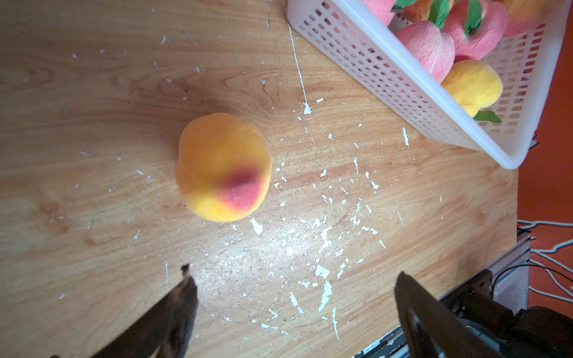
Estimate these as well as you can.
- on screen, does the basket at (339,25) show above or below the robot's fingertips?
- above
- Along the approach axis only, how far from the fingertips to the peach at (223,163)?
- 2.3 inches
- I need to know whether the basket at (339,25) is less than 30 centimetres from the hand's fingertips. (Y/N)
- Y
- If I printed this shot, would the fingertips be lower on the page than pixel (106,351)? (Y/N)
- N
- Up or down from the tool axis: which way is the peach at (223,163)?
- up
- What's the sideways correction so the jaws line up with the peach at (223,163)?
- 1.7 inches left
